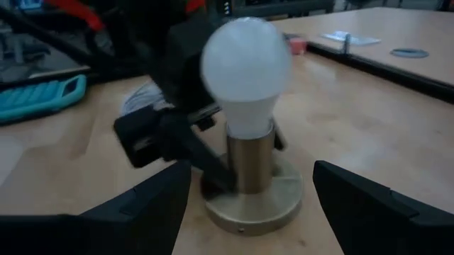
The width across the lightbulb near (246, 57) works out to 2.2 inches.
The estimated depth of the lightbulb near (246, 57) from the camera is 5.5 inches.
